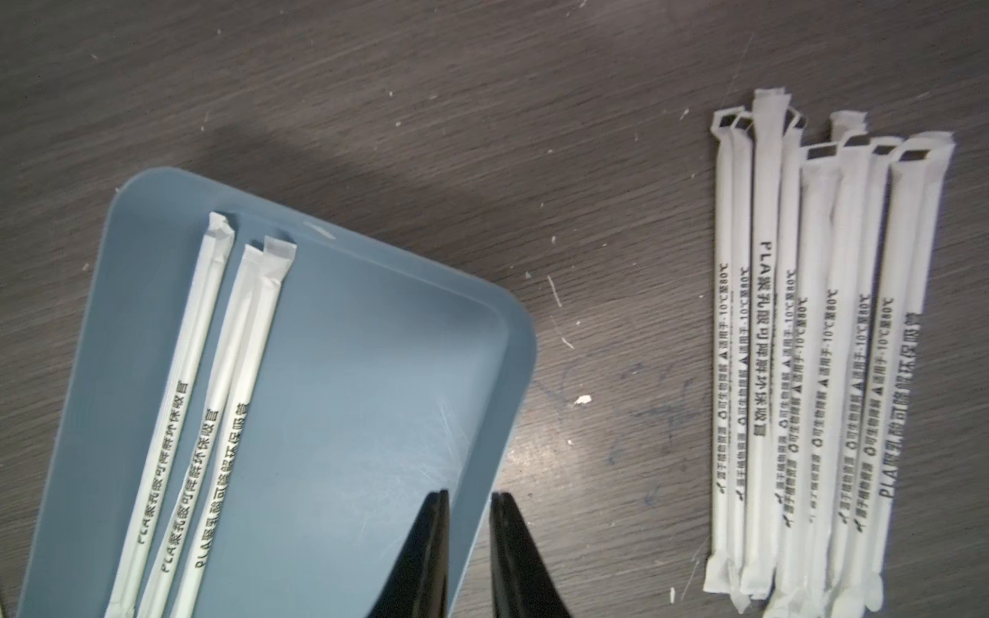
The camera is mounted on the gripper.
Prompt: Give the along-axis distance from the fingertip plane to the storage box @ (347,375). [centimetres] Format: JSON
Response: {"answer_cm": 8.5}

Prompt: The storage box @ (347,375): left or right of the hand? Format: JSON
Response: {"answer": "left"}

